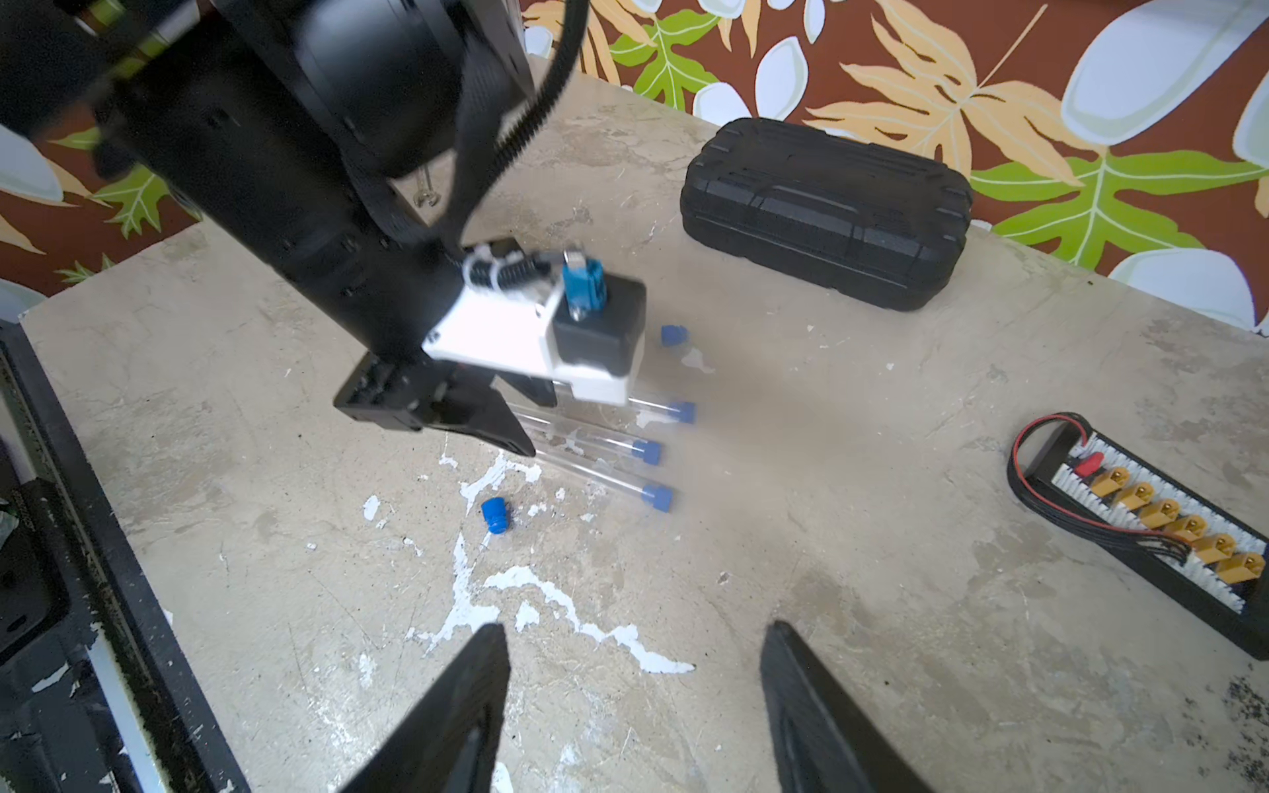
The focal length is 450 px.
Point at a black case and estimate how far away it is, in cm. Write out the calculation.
Position in the image: (843, 213)
Edge pixels: (689, 165), (962, 250)
Size in pixels = sqrt((962 - 689)^2 + (250 - 165)^2) = 286 px
Actual size: about 24.2 cm
Distance from the camera = focal length * actual size / size in pixels = 450 * 24.2 / 286 = 38.1 cm
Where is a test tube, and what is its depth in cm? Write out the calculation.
Position in the image: (654, 493)
Edge pixels: (551, 451), (671, 501)
Size in pixels = sqrt((671 - 551)^2 + (501 - 451)^2) = 130 px
Actual size: about 9.8 cm
Distance from the camera = focal length * actual size / size in pixels = 450 * 9.8 / 130 = 33.9 cm
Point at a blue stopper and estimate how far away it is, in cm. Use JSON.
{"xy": [496, 507], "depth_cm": 31.0}
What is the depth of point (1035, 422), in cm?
31.6
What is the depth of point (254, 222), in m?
0.157
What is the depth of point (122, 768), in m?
0.249
